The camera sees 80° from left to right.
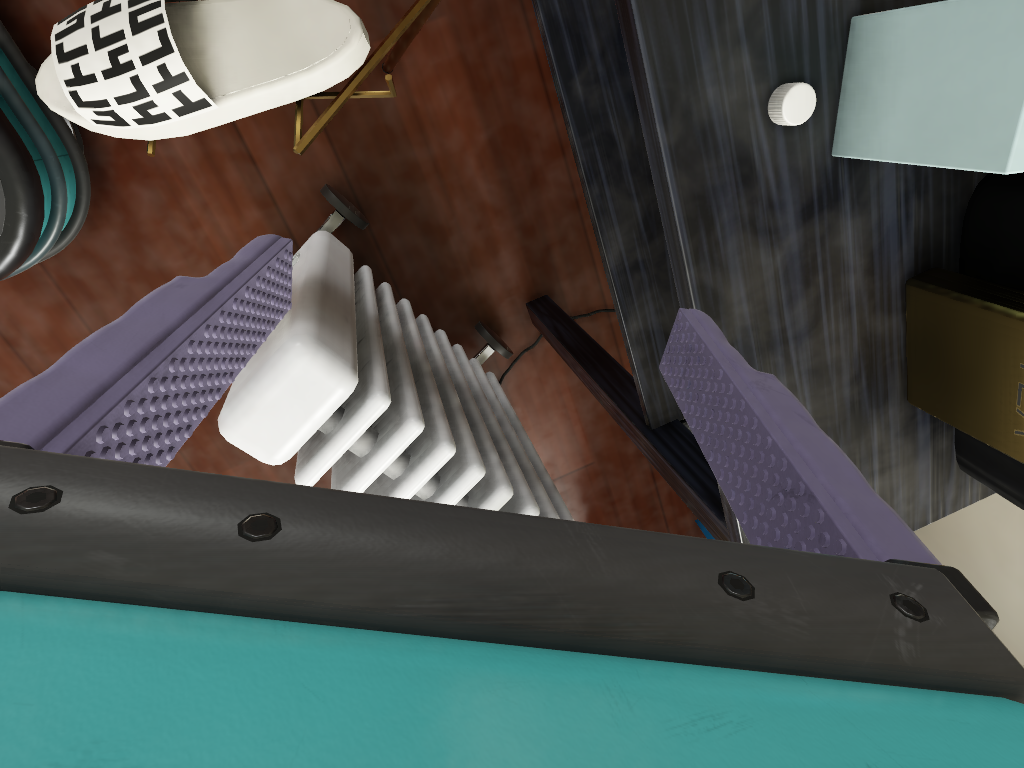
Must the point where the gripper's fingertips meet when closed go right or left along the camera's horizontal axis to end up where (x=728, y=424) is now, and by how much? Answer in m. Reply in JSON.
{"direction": "right", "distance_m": 0.066}

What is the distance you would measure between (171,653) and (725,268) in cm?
39.2

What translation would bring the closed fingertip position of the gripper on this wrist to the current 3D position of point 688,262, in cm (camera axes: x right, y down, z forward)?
(12.0, -5.1, 17.9)

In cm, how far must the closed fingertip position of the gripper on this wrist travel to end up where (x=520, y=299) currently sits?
97.3

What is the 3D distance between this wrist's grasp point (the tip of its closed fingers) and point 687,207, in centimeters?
21.6

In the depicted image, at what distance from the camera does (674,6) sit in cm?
32.2

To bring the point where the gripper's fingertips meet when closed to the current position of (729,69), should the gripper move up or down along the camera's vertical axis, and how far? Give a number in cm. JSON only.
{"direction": "up", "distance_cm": 15.1}

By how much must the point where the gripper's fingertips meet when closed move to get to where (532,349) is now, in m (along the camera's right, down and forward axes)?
(0.050, -0.043, 1.013)

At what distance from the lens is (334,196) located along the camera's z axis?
3.083 ft

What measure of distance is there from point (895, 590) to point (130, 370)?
13.0 centimetres

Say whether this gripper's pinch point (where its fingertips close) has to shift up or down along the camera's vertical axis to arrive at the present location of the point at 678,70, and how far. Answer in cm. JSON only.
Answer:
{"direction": "up", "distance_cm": 14.7}

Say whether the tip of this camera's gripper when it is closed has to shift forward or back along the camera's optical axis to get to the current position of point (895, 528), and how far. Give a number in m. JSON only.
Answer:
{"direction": "back", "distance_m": 0.093}

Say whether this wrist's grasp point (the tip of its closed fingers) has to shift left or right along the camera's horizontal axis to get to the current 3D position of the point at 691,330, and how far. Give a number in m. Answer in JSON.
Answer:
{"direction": "right", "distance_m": 0.066}

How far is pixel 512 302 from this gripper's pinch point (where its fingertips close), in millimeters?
971

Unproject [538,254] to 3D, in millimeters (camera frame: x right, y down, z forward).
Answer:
(50, -243, 1142)

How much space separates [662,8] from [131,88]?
1.207ft

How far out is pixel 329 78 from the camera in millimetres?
473

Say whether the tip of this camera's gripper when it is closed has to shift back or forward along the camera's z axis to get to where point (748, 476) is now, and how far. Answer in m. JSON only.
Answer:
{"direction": "back", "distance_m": 0.060}

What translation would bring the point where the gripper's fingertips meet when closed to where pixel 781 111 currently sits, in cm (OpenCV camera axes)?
(16.2, -12.9, 14.0)

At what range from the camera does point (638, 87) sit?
34.7 centimetres
